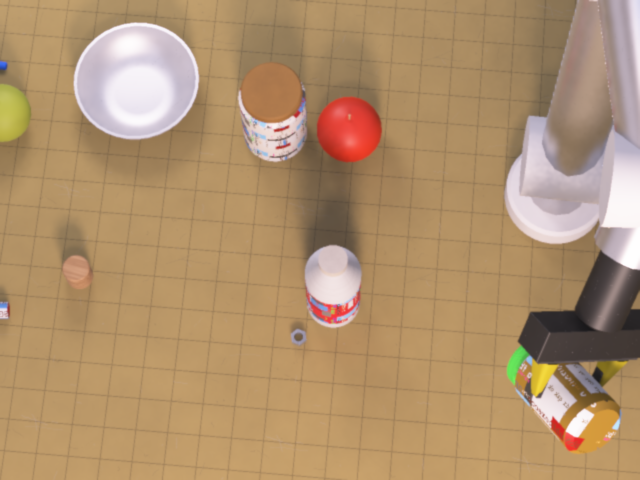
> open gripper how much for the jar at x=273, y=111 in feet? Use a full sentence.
The breadth of the jar at x=273, y=111 is about 0.2 feet.
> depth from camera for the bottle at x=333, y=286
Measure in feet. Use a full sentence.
The bottle at x=333, y=286 sits 5.8 feet from the camera.
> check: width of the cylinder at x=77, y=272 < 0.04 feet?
No.
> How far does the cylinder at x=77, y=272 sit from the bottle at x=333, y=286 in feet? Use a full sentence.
Between the bottle at x=333, y=286 and the cylinder at x=77, y=272, the distance is 1.0 feet.
